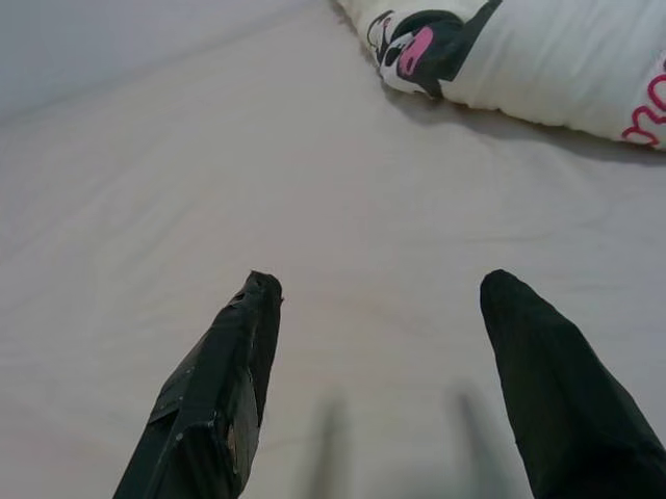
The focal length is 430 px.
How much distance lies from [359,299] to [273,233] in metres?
0.101

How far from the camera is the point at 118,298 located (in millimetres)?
327

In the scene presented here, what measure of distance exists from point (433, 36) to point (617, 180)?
168 mm

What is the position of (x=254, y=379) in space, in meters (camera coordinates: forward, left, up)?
(0.079, 0.015, -0.024)

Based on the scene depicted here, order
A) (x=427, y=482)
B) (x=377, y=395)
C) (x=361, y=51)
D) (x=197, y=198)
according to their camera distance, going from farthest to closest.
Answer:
(x=361, y=51) > (x=197, y=198) > (x=377, y=395) > (x=427, y=482)

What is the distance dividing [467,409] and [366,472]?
56mm

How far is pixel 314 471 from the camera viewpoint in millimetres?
203

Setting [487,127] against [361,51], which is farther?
[361,51]

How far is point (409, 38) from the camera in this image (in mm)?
359

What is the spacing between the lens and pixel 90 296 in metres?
0.338

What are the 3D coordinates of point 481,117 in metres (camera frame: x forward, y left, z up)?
(0.344, -0.116, 0.107)

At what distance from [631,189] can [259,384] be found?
0.268 meters

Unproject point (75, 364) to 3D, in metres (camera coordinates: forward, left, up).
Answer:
(0.292, 0.181, -0.078)

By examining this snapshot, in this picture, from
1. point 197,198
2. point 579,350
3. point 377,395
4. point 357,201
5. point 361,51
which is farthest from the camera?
point 361,51

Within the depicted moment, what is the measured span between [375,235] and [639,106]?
6.96 inches

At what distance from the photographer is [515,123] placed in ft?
1.072

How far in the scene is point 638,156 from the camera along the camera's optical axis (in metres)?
0.272

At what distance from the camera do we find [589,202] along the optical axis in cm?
26.1

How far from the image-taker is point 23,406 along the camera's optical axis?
0.279 meters

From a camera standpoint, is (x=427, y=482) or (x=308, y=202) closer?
(x=427, y=482)

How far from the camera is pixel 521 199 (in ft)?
0.912

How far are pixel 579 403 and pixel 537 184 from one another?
24.6 centimetres

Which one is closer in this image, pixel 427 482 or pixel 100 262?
pixel 427 482
